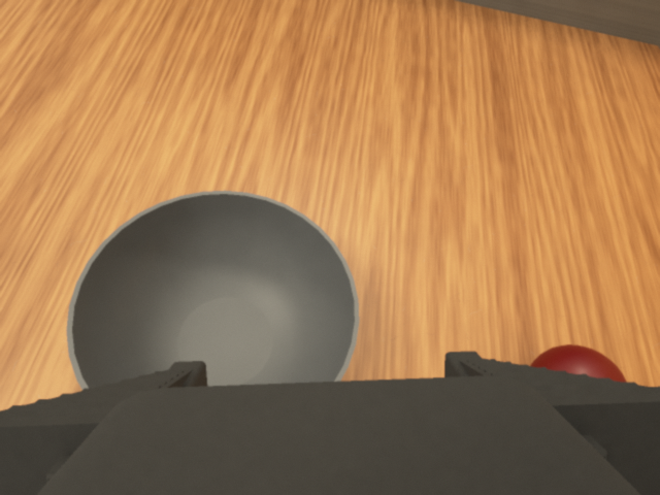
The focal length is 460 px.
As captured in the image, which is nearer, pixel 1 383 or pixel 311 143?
pixel 1 383

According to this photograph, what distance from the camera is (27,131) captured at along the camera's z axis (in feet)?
1.356

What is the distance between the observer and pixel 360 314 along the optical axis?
1.216ft

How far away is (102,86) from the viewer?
455 millimetres

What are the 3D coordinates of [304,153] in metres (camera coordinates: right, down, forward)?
(-0.025, -0.093, 0.450)

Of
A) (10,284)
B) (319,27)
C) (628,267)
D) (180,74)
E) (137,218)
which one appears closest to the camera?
(137,218)

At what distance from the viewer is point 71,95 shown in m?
0.443

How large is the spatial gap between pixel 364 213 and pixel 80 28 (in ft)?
1.212

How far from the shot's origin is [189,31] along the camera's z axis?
0.516 m

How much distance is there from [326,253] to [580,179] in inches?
12.77

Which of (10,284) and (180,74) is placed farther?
(180,74)

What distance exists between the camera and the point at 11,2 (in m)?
0.497

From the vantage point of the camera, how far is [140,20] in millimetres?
514

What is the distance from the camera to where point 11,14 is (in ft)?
1.598

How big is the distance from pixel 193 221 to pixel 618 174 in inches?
17.78

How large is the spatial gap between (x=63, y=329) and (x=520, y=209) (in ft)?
1.350

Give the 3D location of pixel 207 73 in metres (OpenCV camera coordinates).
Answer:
(-0.130, -0.184, 0.486)
